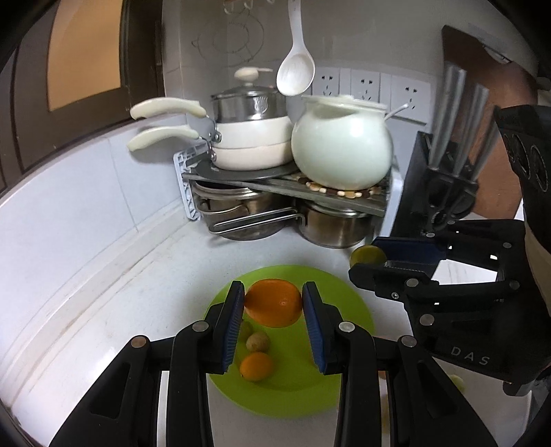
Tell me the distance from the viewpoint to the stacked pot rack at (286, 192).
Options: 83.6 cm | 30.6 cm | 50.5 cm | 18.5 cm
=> 30.6 cm
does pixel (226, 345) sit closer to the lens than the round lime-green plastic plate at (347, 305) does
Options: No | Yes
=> Yes
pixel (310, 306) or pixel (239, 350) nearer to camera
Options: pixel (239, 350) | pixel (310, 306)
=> pixel (310, 306)
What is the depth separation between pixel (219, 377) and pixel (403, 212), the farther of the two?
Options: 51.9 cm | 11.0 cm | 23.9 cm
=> 11.0 cm
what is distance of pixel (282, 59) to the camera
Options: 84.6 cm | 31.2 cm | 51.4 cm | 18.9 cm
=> 31.2 cm
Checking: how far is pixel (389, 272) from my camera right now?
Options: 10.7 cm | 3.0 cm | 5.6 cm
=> 10.7 cm
